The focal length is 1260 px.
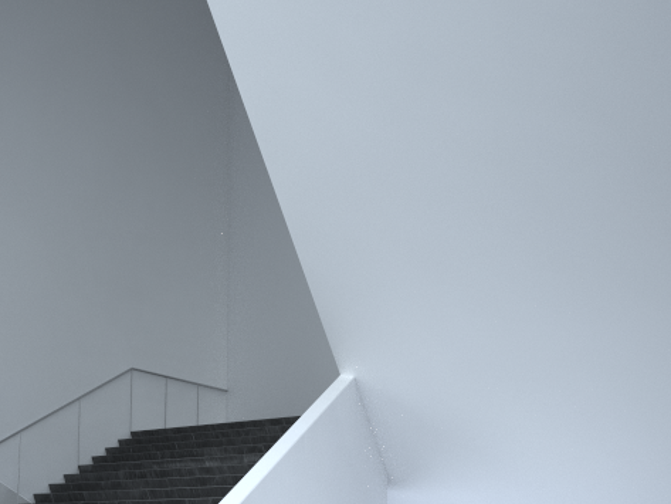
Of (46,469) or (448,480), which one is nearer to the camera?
(448,480)

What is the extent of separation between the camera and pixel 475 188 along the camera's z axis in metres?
11.9

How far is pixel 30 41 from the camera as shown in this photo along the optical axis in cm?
1995

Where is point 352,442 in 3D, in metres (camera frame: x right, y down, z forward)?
(0.21, 2.33, 15.37)

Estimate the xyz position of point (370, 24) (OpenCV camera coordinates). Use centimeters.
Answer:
(29, -196, 1123)

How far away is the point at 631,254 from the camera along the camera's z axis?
11.4 meters

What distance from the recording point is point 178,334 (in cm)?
2308

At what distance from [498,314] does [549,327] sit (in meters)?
0.58

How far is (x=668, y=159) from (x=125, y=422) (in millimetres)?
12973

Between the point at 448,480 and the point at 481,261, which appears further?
the point at 448,480

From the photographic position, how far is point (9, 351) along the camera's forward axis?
60.9 feet

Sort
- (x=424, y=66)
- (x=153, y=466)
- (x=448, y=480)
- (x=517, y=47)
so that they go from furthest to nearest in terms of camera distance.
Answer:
(x=153, y=466), (x=448, y=480), (x=424, y=66), (x=517, y=47)

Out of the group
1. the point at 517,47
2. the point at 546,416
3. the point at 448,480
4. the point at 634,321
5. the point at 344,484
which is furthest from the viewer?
the point at 448,480

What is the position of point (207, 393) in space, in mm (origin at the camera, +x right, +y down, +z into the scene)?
(-2434, 2706, 23833)

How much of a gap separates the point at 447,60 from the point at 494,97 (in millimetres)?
505

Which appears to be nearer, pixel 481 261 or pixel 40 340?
pixel 481 261

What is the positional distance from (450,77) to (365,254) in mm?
3069

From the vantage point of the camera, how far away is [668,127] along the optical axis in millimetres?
10141

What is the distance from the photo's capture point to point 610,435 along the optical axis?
13391 millimetres

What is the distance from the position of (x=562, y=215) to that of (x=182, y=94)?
13856 mm

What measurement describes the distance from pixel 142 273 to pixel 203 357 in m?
2.48

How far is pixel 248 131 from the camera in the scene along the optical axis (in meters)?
25.4

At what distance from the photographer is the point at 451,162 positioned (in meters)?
11.9
